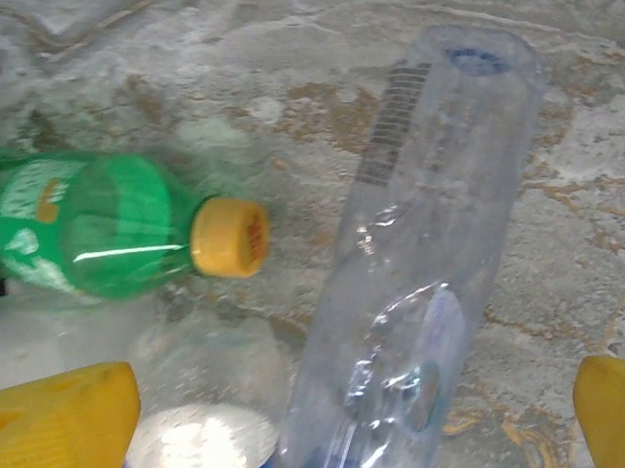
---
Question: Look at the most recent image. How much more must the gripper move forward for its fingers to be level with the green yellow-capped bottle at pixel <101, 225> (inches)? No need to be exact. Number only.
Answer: 3

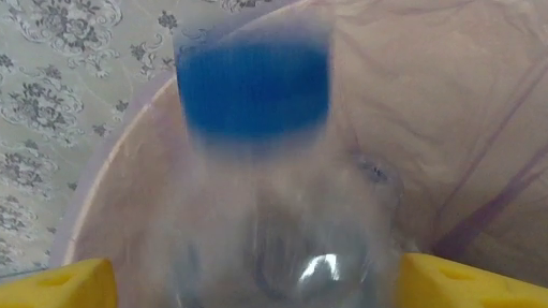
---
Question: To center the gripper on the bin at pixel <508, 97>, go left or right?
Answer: right

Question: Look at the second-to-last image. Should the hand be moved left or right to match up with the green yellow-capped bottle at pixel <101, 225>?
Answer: left

